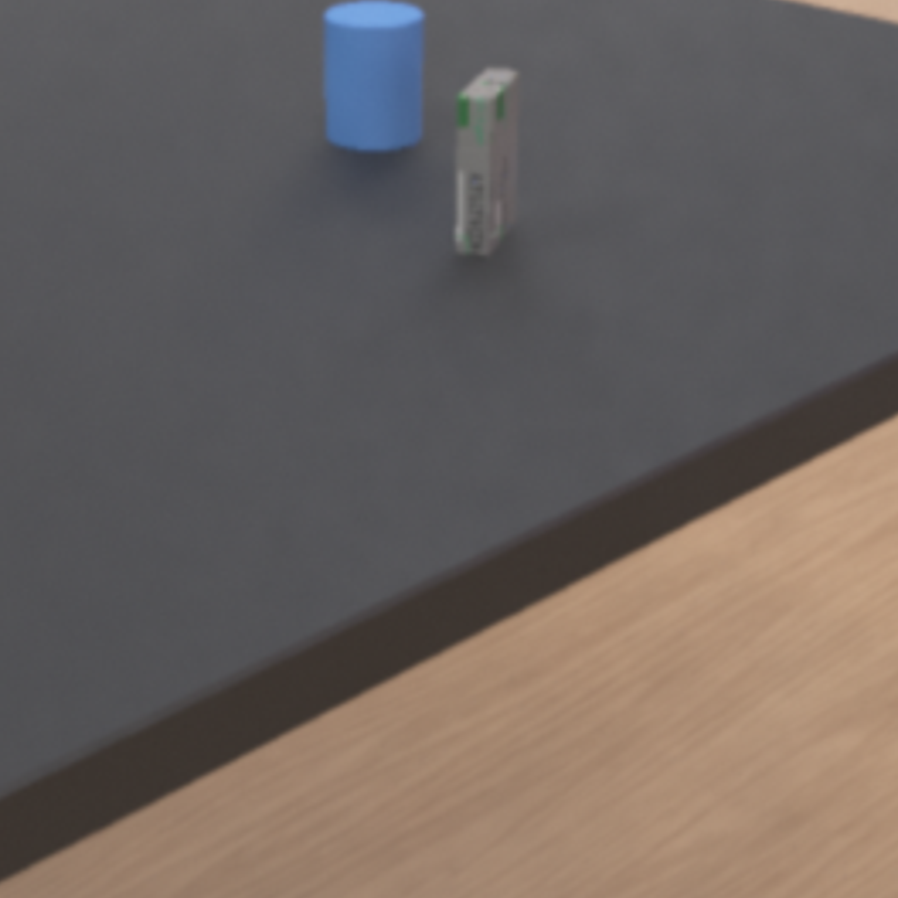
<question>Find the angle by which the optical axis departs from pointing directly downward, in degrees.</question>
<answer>63</answer>
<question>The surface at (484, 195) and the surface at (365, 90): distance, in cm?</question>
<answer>16</answer>
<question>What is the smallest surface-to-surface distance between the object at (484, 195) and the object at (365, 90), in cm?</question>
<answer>11</answer>
